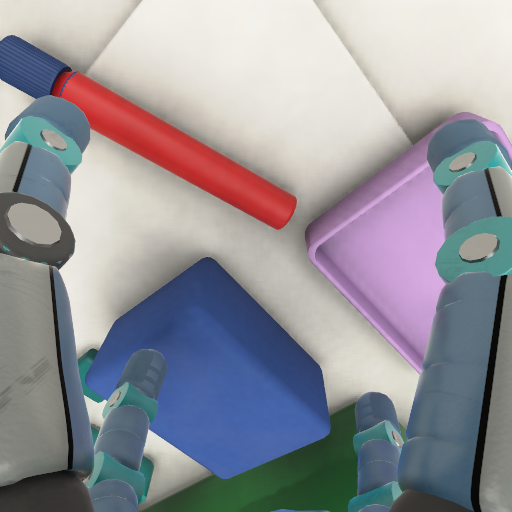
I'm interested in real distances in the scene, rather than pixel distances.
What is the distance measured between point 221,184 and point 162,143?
0.03m

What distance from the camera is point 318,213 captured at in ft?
0.61

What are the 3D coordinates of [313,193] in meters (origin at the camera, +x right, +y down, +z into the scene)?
(0.028, -0.030, 0.181)

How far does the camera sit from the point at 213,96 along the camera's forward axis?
0.524 ft

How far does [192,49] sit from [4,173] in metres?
0.11

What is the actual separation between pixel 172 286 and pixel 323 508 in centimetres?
15.6

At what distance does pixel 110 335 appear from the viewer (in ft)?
0.67

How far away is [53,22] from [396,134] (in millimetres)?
151

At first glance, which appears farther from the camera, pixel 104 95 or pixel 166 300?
pixel 166 300

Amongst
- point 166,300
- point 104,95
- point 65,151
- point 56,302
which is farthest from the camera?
point 166,300

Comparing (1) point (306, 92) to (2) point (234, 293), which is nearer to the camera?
(1) point (306, 92)

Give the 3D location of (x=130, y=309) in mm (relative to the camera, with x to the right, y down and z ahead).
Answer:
(-74, 32, 222)

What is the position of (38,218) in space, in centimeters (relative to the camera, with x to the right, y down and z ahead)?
(-3.6, -0.6, 6.2)

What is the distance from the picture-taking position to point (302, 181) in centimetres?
17.8

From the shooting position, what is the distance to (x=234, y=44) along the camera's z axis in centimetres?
15.0

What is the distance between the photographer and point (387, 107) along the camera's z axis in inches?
6.52

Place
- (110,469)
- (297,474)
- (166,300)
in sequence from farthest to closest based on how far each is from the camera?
1. (297,474)
2. (166,300)
3. (110,469)

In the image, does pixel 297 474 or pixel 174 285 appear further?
pixel 297 474

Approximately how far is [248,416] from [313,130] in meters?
0.14

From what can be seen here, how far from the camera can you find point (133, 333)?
0.18m

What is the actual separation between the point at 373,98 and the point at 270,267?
9.5 centimetres

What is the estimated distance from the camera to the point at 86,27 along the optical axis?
15.3 cm

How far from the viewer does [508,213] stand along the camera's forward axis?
2.50 inches
